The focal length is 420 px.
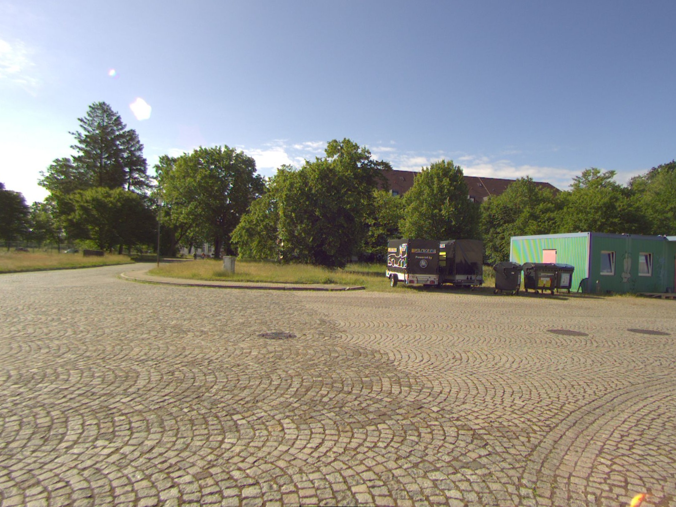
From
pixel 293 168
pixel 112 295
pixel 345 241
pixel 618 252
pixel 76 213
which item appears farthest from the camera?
pixel 76 213

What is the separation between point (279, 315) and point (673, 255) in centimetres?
2323

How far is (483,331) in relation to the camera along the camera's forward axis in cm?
863

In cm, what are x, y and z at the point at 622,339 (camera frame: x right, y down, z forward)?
(572, 165, 837)

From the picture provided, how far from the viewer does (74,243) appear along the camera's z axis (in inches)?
2739

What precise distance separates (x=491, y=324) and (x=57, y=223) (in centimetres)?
7008

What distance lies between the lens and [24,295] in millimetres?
11929

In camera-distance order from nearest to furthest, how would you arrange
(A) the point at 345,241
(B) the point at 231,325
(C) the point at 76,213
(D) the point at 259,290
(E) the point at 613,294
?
(B) the point at 231,325 < (D) the point at 259,290 < (E) the point at 613,294 < (A) the point at 345,241 < (C) the point at 76,213

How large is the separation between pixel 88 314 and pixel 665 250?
2659 centimetres

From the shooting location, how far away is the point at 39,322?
7994 mm

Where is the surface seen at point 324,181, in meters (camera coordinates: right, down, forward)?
(-1.37, -6.98, 42.23)

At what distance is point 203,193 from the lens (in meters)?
59.2

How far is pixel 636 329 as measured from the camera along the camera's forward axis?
960cm

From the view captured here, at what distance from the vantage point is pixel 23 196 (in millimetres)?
65937

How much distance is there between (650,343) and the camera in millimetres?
7947

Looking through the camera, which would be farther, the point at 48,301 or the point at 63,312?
the point at 48,301

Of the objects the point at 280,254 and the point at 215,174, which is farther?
the point at 215,174

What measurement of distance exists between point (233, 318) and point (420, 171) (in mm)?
42790

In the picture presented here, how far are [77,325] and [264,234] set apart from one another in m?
35.8

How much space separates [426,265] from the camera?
773 inches

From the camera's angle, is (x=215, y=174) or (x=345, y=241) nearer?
(x=345, y=241)

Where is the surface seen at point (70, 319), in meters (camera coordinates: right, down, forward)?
(-5.37, 1.27, 8.34)

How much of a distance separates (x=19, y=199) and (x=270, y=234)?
51030mm
